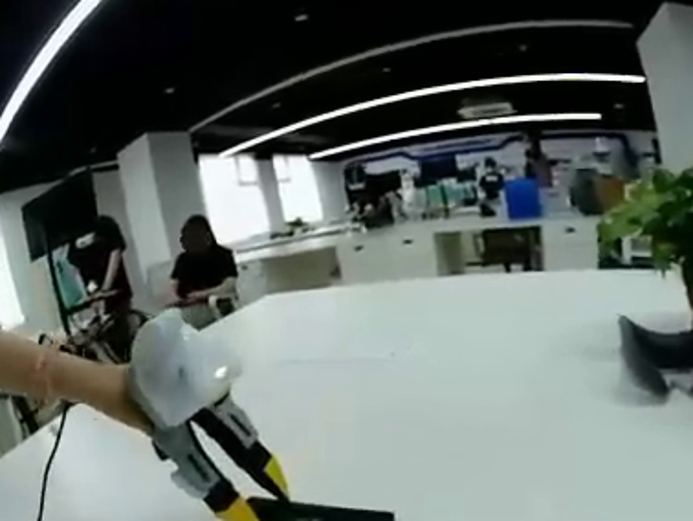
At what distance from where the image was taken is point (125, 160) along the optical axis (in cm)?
350.9

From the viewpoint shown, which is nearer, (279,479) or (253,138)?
(279,479)

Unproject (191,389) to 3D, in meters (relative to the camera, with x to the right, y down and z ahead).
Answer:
(-0.107, 0.084, 0.238)

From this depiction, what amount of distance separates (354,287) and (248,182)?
402.8cm

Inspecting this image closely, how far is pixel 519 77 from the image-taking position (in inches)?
145.11

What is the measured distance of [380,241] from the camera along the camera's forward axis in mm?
2800

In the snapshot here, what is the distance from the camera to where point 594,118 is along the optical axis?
13.145 feet

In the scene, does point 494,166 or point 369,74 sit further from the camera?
point 494,166

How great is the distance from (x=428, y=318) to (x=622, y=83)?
16.042 ft

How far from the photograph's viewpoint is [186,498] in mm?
341

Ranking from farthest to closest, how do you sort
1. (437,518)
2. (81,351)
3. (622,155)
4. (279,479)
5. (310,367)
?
(622,155)
(81,351)
(310,367)
(279,479)
(437,518)

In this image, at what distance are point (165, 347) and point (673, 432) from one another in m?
0.482

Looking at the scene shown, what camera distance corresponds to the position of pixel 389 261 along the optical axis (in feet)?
9.098

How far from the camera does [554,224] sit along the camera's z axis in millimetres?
2314

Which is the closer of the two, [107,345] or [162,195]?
[107,345]

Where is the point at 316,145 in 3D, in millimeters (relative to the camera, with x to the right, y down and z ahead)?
(-417, -1589, 5144)

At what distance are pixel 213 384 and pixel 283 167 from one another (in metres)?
5.037

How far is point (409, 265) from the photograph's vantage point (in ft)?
8.917

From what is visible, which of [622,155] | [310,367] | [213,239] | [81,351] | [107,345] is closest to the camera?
[310,367]

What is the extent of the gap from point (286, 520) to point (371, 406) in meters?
0.224

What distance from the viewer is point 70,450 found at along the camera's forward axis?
1.570 ft

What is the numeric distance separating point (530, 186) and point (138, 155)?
3.599 metres

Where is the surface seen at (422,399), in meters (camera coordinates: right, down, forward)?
(0.100, 0.179, 0.472)
